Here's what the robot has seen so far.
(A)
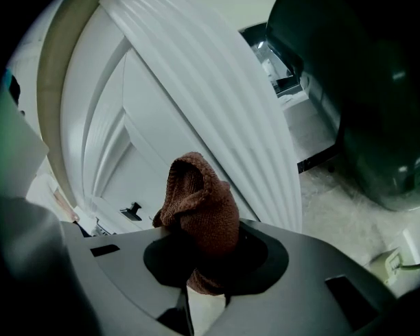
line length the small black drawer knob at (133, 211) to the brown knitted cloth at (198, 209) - 13.7 centimeters.
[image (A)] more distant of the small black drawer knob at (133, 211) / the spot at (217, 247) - The small black drawer knob at (133, 211).
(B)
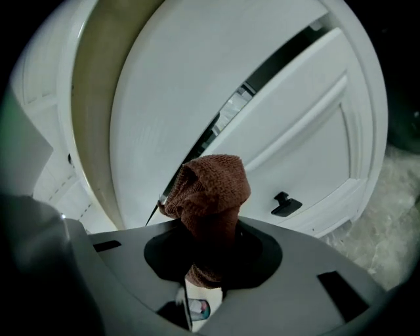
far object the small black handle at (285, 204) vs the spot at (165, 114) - The small black handle at (285, 204).
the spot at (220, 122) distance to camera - 6.4 centimeters.
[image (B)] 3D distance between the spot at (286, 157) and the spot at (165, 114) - 9.8 centimeters.
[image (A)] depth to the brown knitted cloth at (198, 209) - 6.7 centimeters.
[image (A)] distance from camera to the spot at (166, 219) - 7.9 centimeters.
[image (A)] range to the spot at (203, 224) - 6.7 centimeters.
